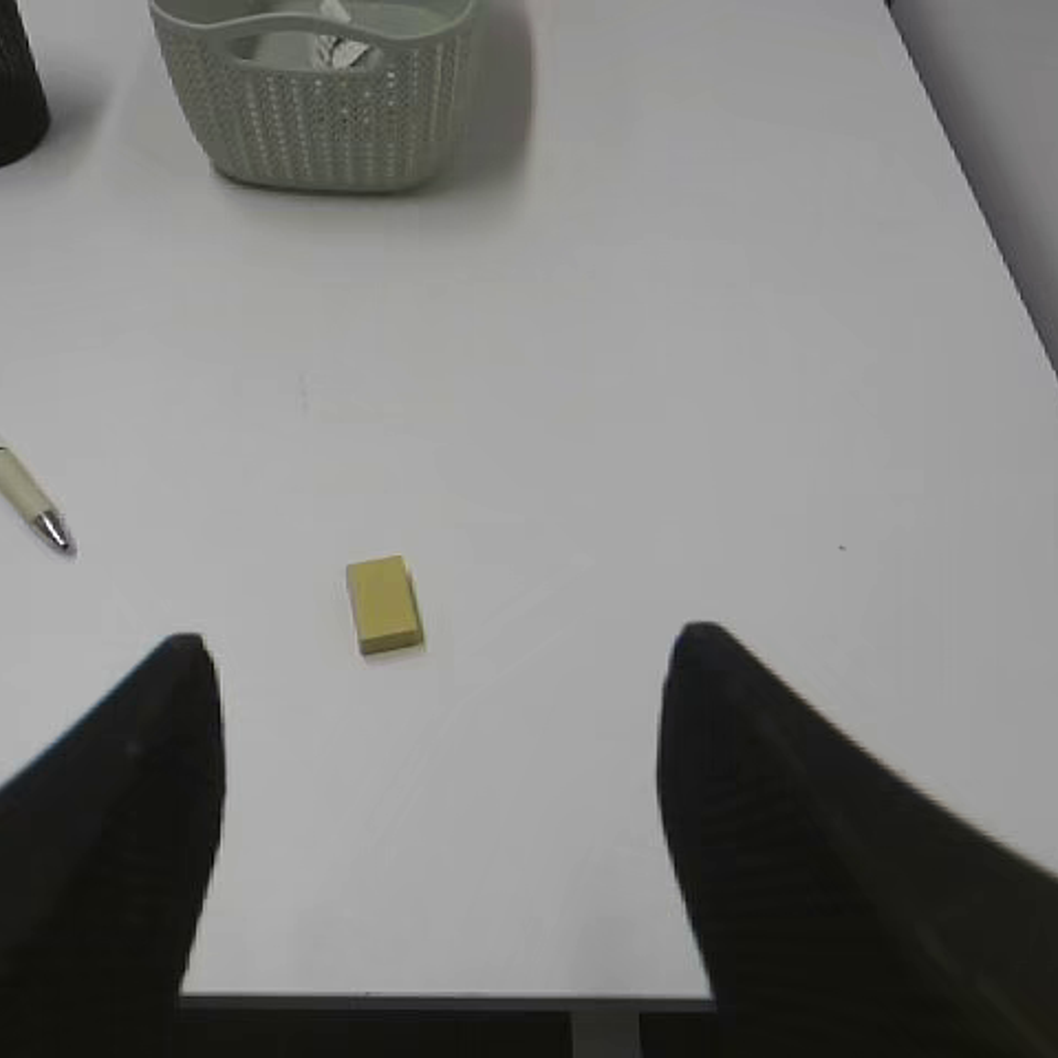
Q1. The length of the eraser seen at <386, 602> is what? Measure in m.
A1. Roughly 0.034 metres.

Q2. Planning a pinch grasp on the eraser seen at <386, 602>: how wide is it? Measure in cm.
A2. Roughly 2.3 centimetres.

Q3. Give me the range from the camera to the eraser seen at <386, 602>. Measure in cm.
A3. Roughly 37.7 centimetres.

